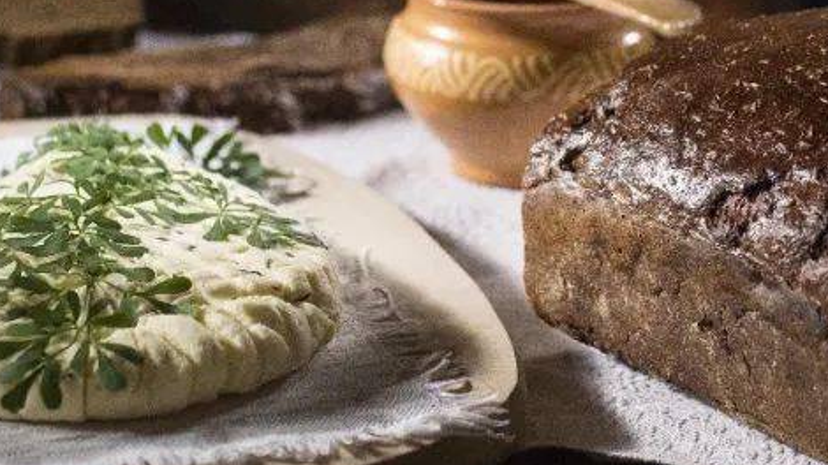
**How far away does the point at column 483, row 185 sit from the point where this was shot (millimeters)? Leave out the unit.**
1131

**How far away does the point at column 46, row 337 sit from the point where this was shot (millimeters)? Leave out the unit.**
808

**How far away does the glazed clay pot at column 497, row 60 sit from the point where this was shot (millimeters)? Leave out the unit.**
1074

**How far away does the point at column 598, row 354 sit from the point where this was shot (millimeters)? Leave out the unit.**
923

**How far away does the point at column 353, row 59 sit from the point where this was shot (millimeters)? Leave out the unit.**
1254

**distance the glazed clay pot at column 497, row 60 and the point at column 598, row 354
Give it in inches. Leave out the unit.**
7.4

